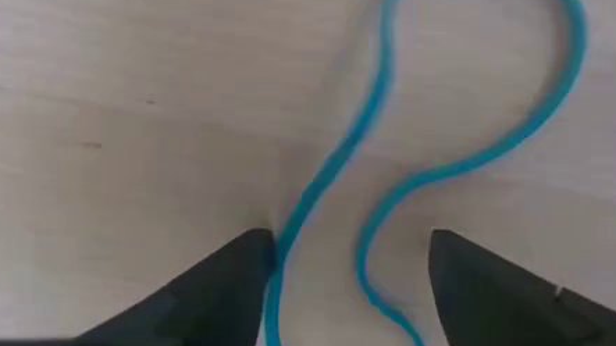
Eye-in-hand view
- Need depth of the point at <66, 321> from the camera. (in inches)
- The camera sees the point at <66, 321> at a depth of 3.6 inches.
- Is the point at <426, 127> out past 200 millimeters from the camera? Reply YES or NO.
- NO
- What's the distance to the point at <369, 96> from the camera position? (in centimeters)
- Seen from the camera, the point at <369, 96> lies at a depth of 8.3 centimeters.
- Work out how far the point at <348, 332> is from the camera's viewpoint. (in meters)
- From the lens, the point at <348, 332> is about 0.103 meters away.
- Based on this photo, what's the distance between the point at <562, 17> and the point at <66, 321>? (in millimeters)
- The direct distance between the point at <562, 17> and the point at <66, 321> works out to 114 millimeters.
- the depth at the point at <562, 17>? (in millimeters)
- Measured from the camera, the point at <562, 17> is 83 millimeters away.
